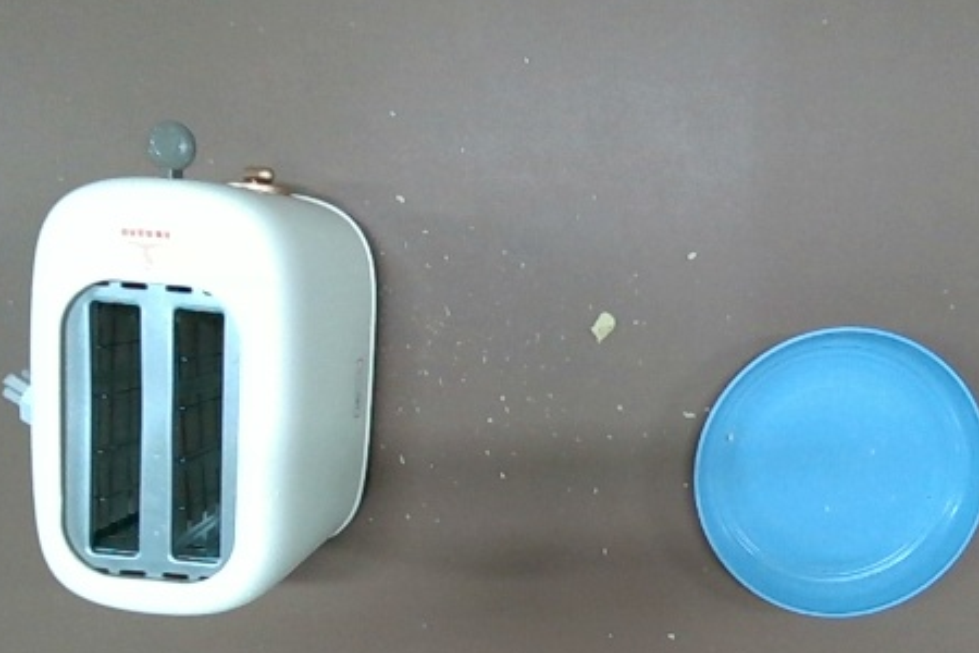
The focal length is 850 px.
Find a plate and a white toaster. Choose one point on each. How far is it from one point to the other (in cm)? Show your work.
Plate: at (845, 458), depth ≈ 57.3 cm
White toaster: at (196, 392), depth ≈ 43.5 cm
Difference in the image plane ≈ 37.7 cm
Depth difference = 57.3 − 43.5 = 13.8 cm
Distance = √(difference in the image plane² + depth difference²) = √(37.7² + 13.8²) = 40.1 cm
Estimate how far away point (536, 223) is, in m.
0.555
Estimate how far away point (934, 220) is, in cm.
55.6
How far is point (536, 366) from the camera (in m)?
0.570
